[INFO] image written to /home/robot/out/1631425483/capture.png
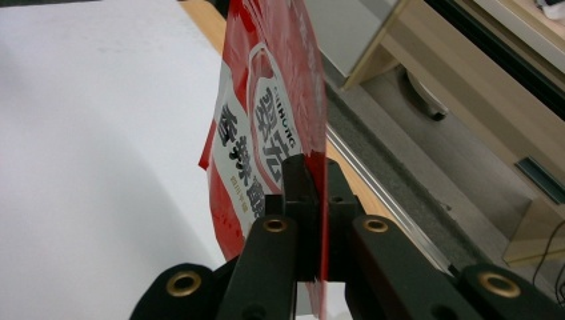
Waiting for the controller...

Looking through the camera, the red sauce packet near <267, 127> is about 14 cm away.
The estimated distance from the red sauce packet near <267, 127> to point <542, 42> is 117 cm.
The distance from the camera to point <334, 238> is 8 cm.
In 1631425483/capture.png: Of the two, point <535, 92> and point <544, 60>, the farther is point <544, 60>.
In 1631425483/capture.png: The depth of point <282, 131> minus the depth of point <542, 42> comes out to -78 cm.
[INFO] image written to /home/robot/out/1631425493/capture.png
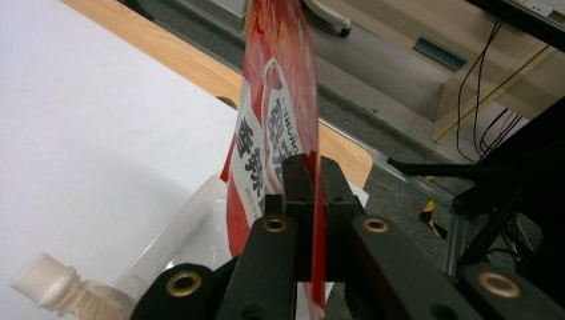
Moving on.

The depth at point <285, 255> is 6 cm.
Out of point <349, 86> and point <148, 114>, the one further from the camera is point <349, 86>.
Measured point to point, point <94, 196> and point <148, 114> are 13 cm apart.
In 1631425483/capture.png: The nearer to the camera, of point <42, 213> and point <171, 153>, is point <42, 213>.
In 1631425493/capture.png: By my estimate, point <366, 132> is 138 cm from the camera.
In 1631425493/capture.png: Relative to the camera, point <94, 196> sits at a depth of 31 cm.
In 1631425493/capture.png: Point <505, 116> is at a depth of 138 cm.
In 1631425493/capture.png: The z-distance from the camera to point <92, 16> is 48 cm.
